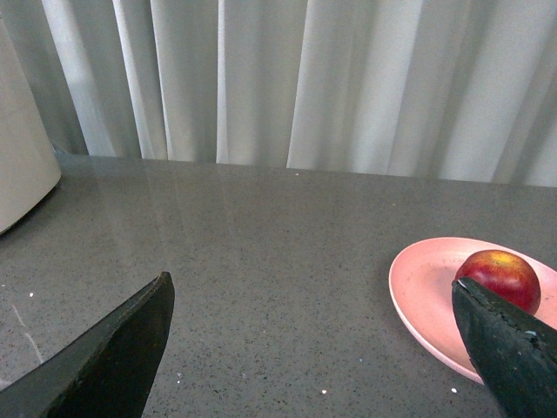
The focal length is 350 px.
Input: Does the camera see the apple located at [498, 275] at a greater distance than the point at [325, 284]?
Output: Nope
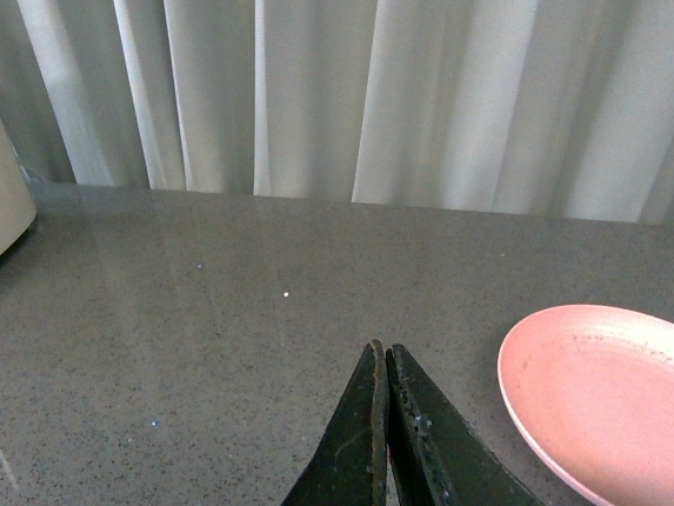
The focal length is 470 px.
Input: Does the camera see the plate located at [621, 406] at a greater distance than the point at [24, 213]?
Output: Nope
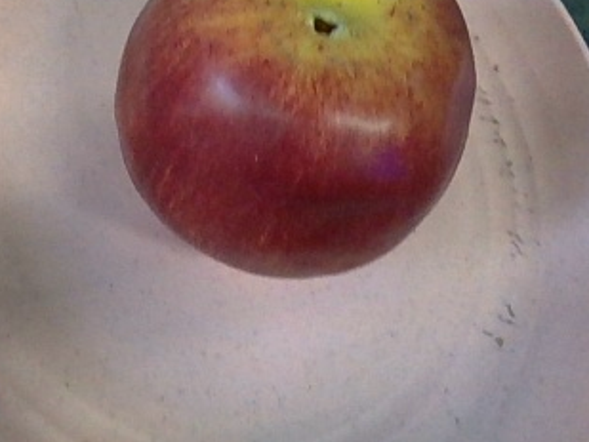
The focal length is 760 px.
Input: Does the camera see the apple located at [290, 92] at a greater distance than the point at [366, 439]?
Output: Nope
